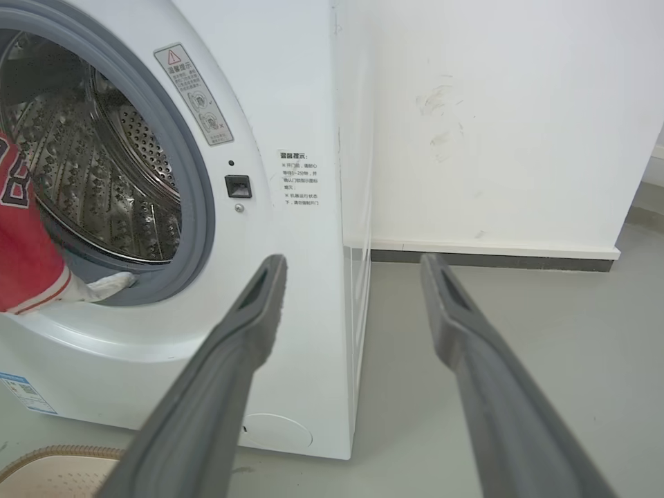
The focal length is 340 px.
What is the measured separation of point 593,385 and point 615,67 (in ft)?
2.130

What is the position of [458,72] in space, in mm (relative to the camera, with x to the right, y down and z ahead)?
(277, -388, 725)

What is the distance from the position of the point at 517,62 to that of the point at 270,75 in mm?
678

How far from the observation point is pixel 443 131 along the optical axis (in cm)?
80.2

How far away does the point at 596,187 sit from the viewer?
0.792m

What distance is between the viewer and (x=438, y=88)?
0.750 m

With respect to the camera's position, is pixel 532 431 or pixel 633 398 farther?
pixel 633 398

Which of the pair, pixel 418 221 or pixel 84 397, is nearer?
pixel 84 397

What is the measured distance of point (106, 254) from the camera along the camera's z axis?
51.6 cm

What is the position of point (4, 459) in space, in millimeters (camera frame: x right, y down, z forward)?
(-579, 373, 593)

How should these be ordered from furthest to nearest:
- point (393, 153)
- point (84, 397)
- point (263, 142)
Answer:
point (393, 153) → point (84, 397) → point (263, 142)

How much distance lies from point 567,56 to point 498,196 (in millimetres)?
331

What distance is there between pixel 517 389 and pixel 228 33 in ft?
0.887

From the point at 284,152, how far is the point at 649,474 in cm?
72.4

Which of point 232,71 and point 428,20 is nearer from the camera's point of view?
point 232,71

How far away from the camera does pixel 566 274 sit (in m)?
0.909

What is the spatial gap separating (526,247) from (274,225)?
32.80 inches

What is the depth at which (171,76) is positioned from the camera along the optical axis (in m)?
0.279

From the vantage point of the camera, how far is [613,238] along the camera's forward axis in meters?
0.850

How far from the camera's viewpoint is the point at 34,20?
26.7cm

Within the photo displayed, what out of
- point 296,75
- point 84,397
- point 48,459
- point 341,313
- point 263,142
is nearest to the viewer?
point 296,75

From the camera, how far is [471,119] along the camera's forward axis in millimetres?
773

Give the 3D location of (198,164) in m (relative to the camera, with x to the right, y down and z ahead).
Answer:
(-0.123, -0.079, 0.318)
